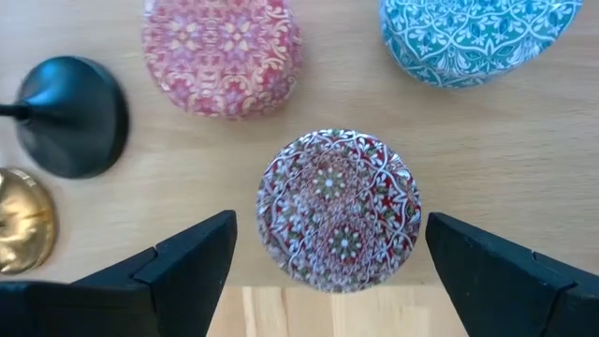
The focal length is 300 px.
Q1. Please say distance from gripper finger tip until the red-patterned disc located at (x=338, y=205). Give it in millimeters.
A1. 8

